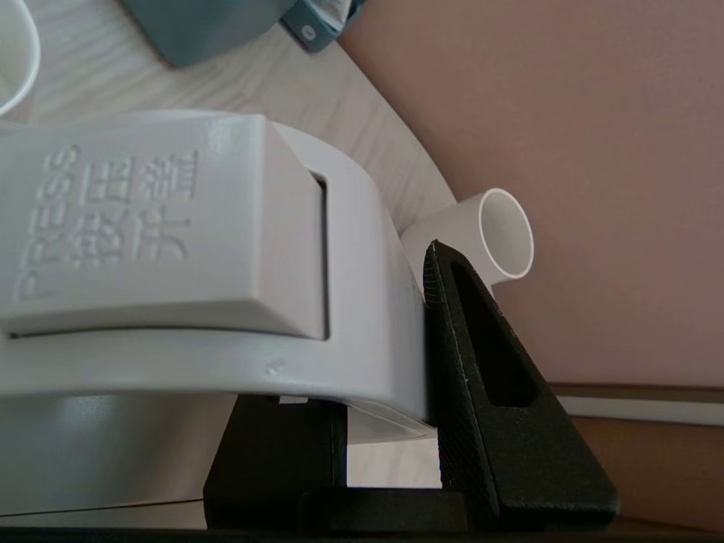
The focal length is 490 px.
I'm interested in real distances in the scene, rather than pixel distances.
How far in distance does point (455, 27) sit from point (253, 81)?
0.180 meters

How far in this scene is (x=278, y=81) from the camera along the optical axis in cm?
41.4

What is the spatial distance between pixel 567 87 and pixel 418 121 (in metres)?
0.146

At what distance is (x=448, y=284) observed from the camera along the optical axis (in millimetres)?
96

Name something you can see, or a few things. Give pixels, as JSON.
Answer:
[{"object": "kettle", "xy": [145, 250]}]

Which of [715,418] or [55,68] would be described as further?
[715,418]

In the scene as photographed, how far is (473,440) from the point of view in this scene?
7.0 centimetres

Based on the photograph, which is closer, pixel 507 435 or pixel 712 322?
pixel 507 435

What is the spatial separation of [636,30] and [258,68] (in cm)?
29.5

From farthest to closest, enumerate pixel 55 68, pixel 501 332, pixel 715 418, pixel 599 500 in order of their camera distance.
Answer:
pixel 715 418, pixel 55 68, pixel 501 332, pixel 599 500

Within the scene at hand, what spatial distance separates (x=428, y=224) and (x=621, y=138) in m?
0.191

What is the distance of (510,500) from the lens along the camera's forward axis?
61 mm

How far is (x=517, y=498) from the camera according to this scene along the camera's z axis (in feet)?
0.202

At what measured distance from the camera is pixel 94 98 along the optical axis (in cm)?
31.0

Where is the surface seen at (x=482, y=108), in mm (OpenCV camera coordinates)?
(116, -157, 477)

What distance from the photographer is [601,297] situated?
2.015ft

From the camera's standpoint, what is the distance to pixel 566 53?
40.4 centimetres

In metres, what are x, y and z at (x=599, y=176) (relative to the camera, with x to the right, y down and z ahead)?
(0.231, -0.093, 0.482)
